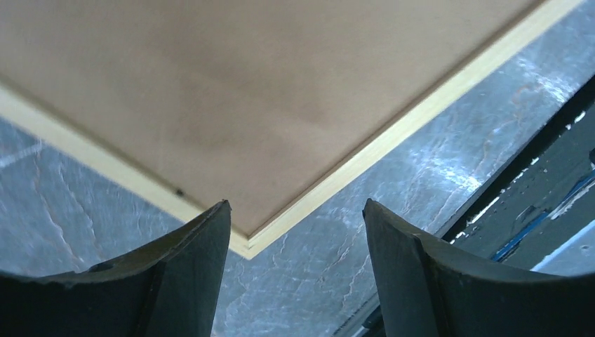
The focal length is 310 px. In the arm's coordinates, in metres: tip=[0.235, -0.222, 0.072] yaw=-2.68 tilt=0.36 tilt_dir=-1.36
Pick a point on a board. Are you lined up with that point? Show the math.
Board: at (238, 101)
Where the gripper would land: (289, 149)
Gap right in the picture ≈ -0.030 m
Gap up in the picture ≈ 0.034 m
Picture right, in the arm's axes = (cos(yaw), sin(yaw)) = (cos(-2.68), sin(-2.68)) = (-0.895, -0.445)
Picture up, in the arm's axes = (-sin(yaw), cos(yaw)) = (0.445, -0.895)
Move = gap right × picture right + gap up × picture up = -0.030 × (-0.895, -0.445) + 0.034 × (0.445, -0.895) = (0.042, -0.017) m
New position = tip + move = (0.235, -0.222) + (0.042, -0.017) = (0.277, -0.239) m
Distance to move = √(0.042² + (-0.017)²) = 0.045 m
Lined up (within 0.02 m)? 0.045 ≥ 0.02, so no
